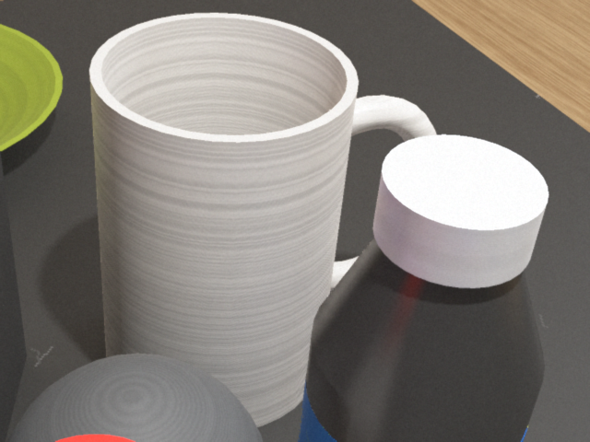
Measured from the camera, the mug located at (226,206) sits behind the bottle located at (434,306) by 6.9 cm.
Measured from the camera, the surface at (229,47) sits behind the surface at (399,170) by 11.7 cm.
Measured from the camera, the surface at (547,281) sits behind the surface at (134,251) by 10.6 cm.
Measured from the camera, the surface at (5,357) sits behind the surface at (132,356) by 4.9 cm.
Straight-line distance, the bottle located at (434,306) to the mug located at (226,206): 8.3 cm.
